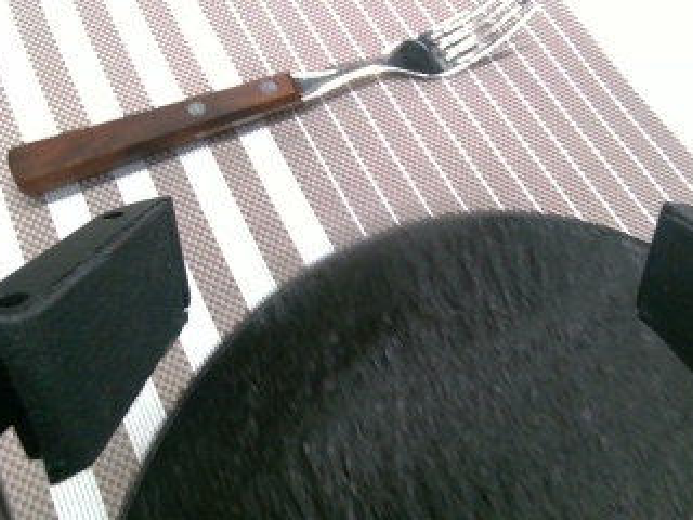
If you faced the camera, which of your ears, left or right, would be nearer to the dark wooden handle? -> Right
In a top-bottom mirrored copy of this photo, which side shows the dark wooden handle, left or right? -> Left
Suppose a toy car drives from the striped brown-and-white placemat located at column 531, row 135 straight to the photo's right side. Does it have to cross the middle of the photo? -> No
